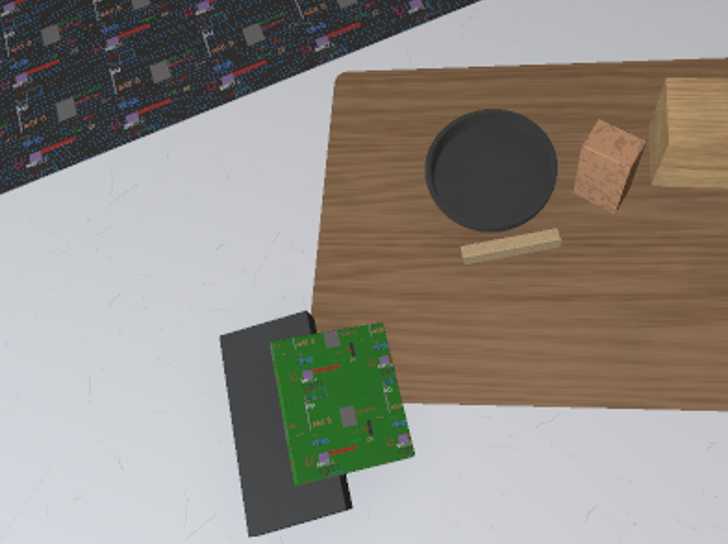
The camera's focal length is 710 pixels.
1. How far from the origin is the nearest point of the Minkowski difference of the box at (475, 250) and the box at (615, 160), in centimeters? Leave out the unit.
3
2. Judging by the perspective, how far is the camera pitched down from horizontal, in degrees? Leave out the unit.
69
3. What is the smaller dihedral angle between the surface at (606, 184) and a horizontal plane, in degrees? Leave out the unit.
90
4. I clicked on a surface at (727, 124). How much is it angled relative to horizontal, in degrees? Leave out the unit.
0
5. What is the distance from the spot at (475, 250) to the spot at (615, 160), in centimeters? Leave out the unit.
11
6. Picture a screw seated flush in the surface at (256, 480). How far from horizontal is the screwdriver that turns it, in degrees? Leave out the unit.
90
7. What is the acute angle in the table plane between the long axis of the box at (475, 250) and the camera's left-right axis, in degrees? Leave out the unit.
7
